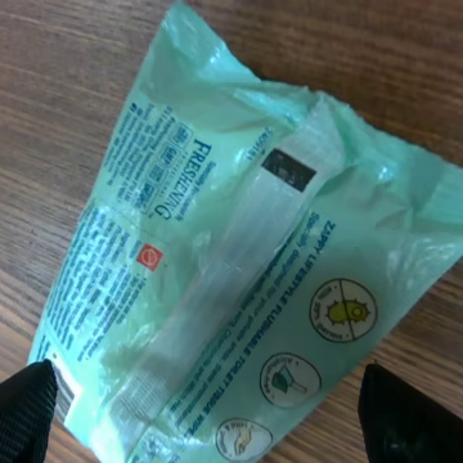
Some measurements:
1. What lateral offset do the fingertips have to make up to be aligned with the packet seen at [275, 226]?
right: 1.4 cm
